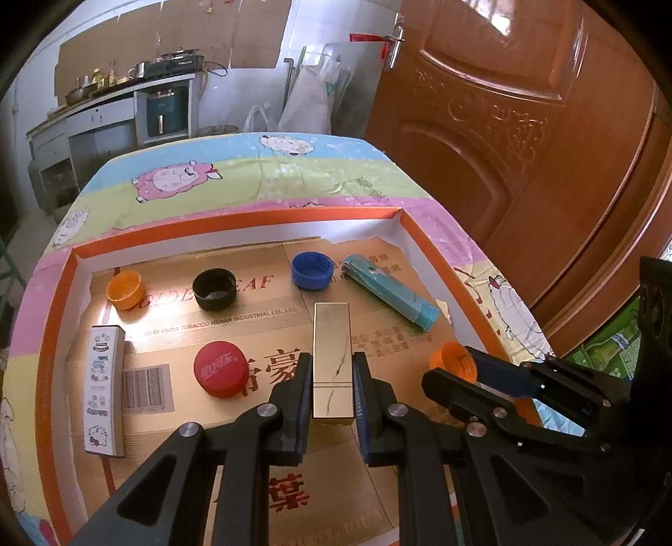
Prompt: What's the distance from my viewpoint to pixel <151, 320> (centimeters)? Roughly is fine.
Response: ~14 centimeters

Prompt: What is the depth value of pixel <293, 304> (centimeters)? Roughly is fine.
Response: ~17 centimeters

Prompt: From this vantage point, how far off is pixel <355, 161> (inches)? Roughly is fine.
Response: ~15 inches

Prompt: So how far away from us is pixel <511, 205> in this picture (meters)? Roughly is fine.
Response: ~0.43 meters

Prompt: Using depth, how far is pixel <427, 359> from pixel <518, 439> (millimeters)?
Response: ~96 millimeters

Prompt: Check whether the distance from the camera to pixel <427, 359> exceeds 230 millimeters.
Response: no

